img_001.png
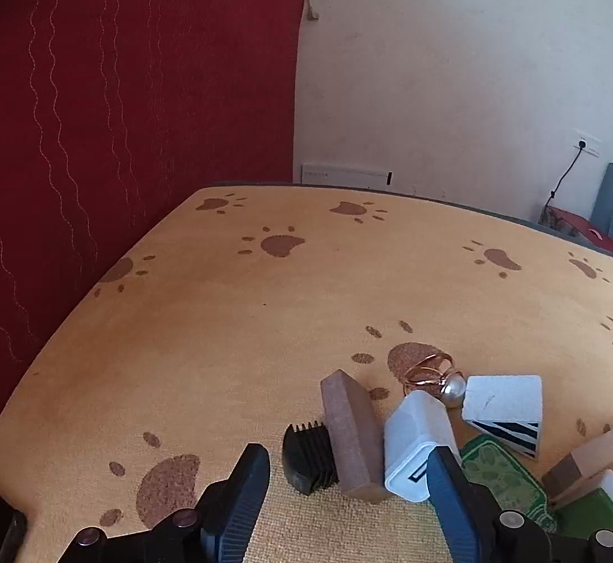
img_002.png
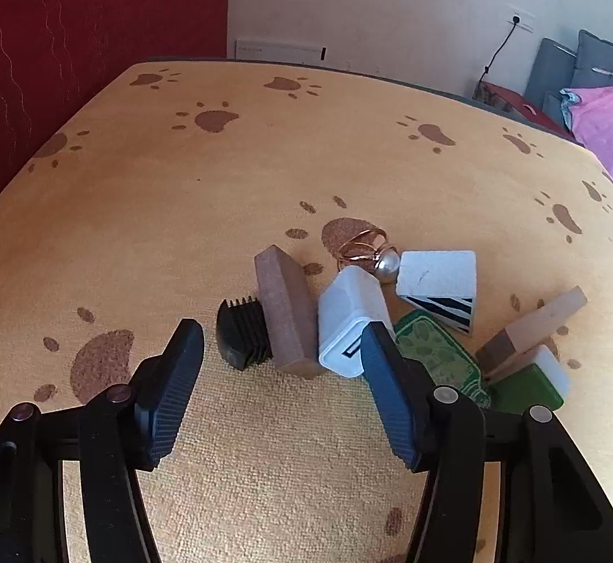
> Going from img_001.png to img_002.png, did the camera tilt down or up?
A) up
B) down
B)
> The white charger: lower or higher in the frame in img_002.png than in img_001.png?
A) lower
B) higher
B)
